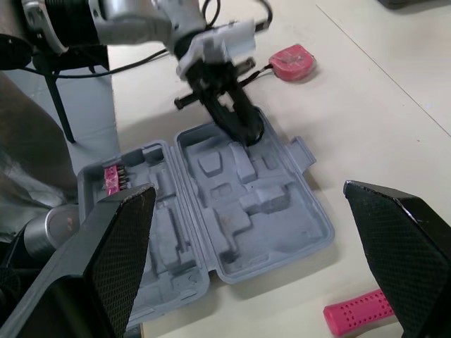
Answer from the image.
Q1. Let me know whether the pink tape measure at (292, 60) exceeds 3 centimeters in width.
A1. yep

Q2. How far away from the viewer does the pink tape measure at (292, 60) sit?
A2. 40 centimeters

